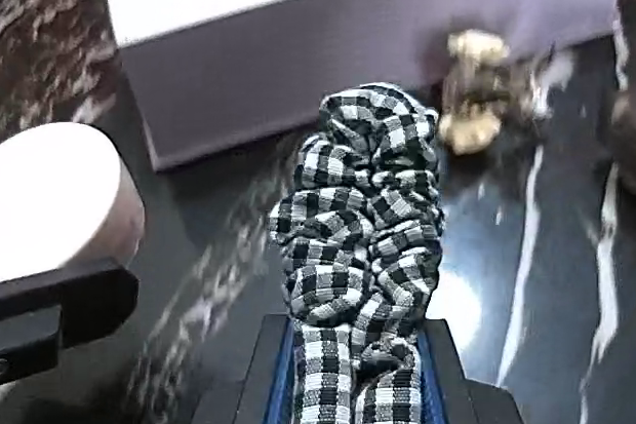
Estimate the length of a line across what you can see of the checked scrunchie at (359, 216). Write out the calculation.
Actual size ≈ 2.6 cm
Opposite edges: (287, 306), (425, 314)
Apparent size = √((425 - 287)² + (314 - 306)²) = 138 px
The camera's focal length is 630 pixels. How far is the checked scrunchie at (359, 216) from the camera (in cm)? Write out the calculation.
Distance from the camera = focal length × actual size / apparent size = 630 × 2.6 / 138 = 11.9 cm
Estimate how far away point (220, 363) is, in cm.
18.4
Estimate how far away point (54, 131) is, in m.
0.143
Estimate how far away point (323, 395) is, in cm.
10.3
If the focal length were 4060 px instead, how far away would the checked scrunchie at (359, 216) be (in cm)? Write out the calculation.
Distance from the camera = focal length × actual size / apparent size = 4060 × 2.6 / 138 = 76.5 cm
